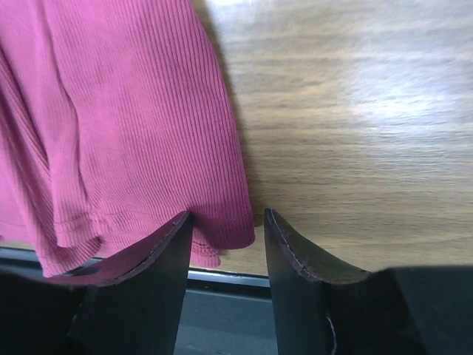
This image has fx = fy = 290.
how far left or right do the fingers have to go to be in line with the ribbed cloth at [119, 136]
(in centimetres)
5.3cm to the left
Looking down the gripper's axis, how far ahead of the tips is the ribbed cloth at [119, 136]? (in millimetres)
28mm
